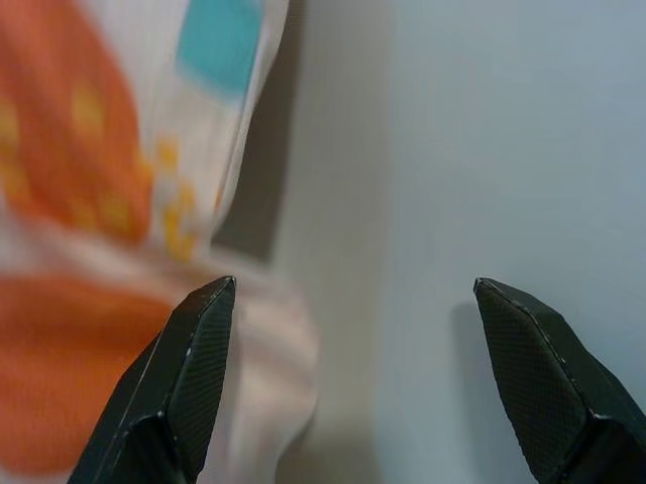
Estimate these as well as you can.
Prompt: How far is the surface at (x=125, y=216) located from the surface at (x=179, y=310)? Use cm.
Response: 4.0 centimeters

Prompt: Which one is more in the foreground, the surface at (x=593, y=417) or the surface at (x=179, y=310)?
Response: the surface at (x=593, y=417)

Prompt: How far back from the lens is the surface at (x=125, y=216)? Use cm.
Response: 11.3 centimeters

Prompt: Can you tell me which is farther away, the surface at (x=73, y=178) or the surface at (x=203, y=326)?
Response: the surface at (x=73, y=178)

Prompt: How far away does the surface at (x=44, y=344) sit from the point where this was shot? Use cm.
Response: 9.3 centimeters

